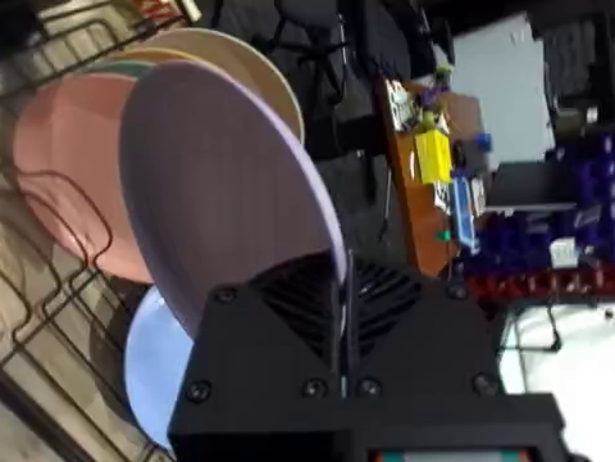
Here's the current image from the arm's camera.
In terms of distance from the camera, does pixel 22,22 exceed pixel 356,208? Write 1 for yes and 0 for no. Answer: 0
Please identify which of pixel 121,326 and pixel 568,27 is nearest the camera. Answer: Pixel 121,326
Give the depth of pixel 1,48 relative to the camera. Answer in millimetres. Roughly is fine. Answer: 358 mm
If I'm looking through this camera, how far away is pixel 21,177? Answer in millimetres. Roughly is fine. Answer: 363 mm
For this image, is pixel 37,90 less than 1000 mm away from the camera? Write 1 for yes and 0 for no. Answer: 1
